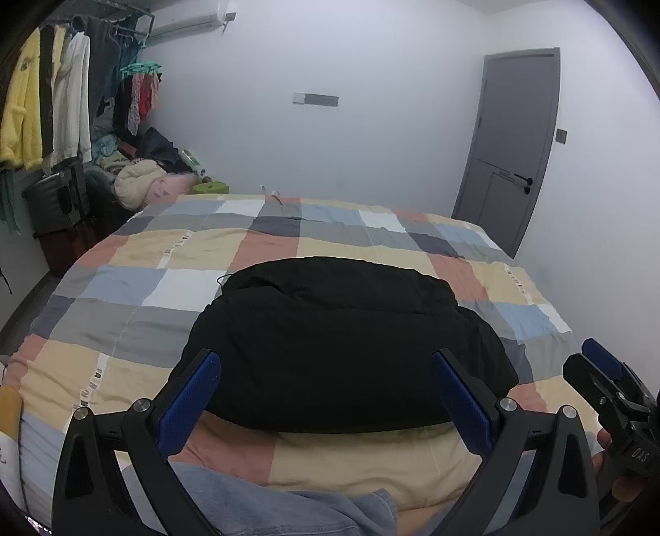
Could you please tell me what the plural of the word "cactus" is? The plural of "cactus" is "cacti" or "cactuses".
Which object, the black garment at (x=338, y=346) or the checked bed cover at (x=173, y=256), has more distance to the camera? The checked bed cover
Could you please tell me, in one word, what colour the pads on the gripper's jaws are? Blue
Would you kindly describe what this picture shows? A bedroom with a folded black item lying on a bed with a checked cover, clothes hanging on a rack to the left, a door in the back corner and gripper jaws in the foreground.
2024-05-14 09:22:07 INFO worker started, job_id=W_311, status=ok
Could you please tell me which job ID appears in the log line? W_311
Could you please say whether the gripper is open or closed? It is open.
